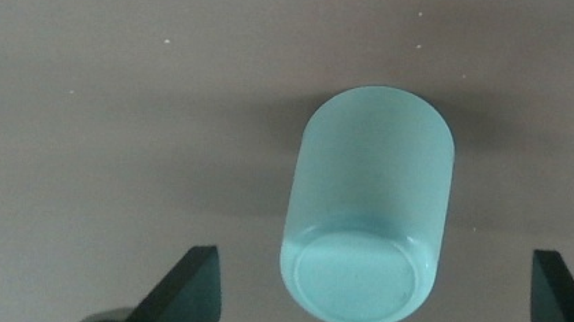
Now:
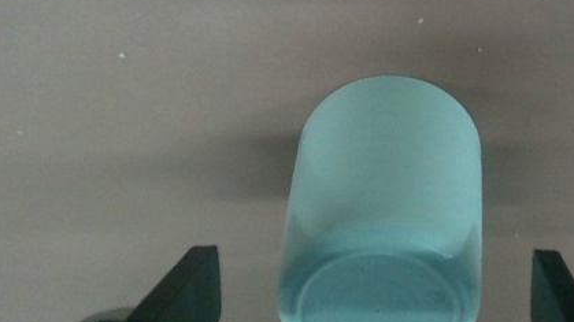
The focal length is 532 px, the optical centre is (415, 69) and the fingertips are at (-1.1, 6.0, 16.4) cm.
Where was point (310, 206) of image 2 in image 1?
[310, 191]
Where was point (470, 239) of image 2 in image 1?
[435, 229]
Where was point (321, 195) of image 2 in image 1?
[319, 184]
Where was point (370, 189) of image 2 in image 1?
[359, 184]
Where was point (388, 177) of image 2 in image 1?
[374, 176]
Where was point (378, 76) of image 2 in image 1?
[377, 86]
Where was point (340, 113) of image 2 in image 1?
[340, 116]
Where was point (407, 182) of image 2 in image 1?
[390, 182]
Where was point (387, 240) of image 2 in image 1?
[369, 224]
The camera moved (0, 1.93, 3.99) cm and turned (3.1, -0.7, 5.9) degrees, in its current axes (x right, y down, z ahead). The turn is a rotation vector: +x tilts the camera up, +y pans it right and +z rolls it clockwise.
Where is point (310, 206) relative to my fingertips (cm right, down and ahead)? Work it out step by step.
Match in image 1: (310, 191)
Lens distortion: small
Corrected for the turn = (310, 191) rotated by (-3.1, 0.7, -5.9) degrees = (330, 231)
Parallax in y = 231 - 206 = 25 px
Pixels from centre = 231 - 69 = 162 px
Depth = (focal length × move down - pixels from centre × move ahead) / parallax = (532 × 1.93 - 162 × 3.99) / 25 = (1026.76 - 646.38) / 25 = 380.38 / 25 = 15.2 cm
Right of the camera = (x - centre x) × depth / focal length = (310 - 415) × 15.2 / 532 = -3.0 cm
Down from the camera = (y - centre y) × depth / focal length = (206 - 69) × 15.2 / 532 = 3.9 cm
From the fingertips = (right, down, depth) - fingertips = (-3.0, 3.9, 15.2) - (-1.1, 6.0, 16.4) = (-1.9, -2.1, -1.2) cm
Between the fingers? no
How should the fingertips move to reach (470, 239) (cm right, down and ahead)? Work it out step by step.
Match in image 1: (435, 229)
Lens distortion: small
Corrected for the turn = (435, 229) rotated by (-3.1, 0.7, -5.9) degrees = (460, 258)
Parallax in y = 258 - 239 = 19 px
Pixels from centre = 258 - 69 = 189 px
Depth = (focal length × move down - pixels from centre × move ahead) / parallax = (532 × 1.93 - 189 × 3.99) / 19 = (1026.76 - 754.11) / 19 = 272.65 / 19 = 14.3 cm
Right of the camera = (x - centre x) × depth / focal length = (470 - 415) × 14.3 / 532 = 1.5 cm
Down from the camera = (y - centre y) × depth / focal length = (239 - 69) × 14.3 / 532 = 4.6 cm
From the fingertips = (right, down, depth) - fingertips = (1.5, 4.6, 14.3) - (-1.1, 6.0, 16.4) = (2.6, -1.4, -2.1) cm
Between the fingers? maybe
